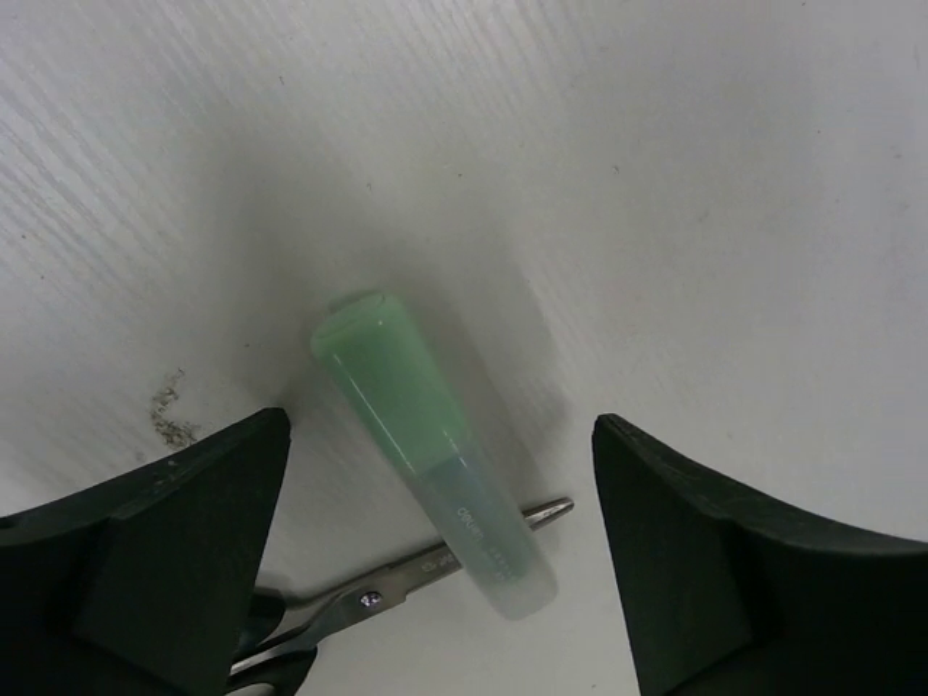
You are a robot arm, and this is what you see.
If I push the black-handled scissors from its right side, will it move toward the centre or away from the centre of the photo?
away from the centre
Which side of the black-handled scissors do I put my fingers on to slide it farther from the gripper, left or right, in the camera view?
right
